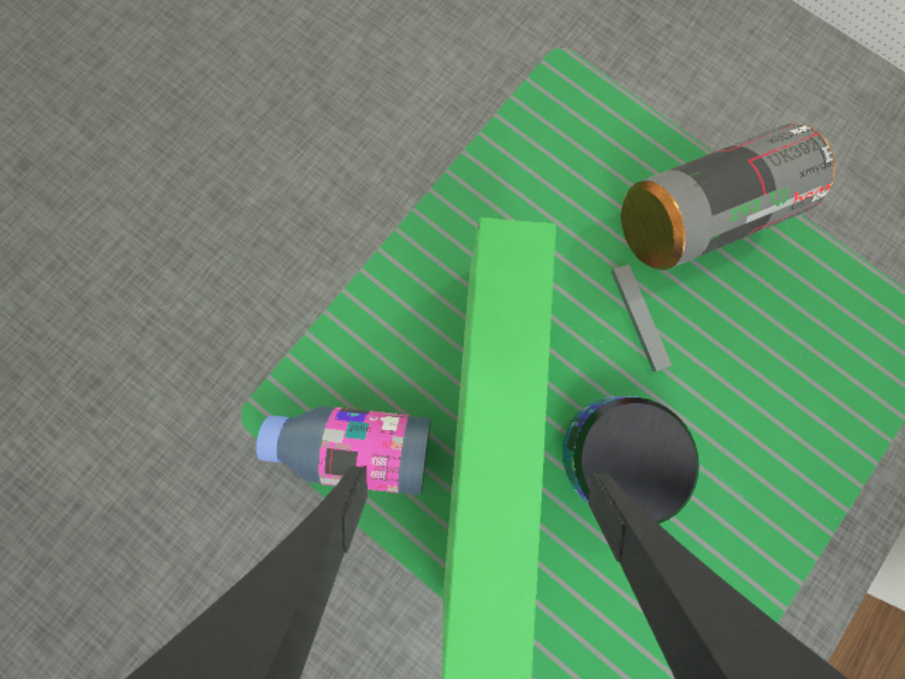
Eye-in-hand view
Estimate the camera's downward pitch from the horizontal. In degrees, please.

82

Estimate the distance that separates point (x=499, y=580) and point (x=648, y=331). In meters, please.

0.210

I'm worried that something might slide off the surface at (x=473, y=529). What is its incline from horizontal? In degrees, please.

0

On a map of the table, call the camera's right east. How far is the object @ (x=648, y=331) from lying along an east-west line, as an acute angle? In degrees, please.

70

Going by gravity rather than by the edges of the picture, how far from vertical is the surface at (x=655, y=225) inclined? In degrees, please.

0

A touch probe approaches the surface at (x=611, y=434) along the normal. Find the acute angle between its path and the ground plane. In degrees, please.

90

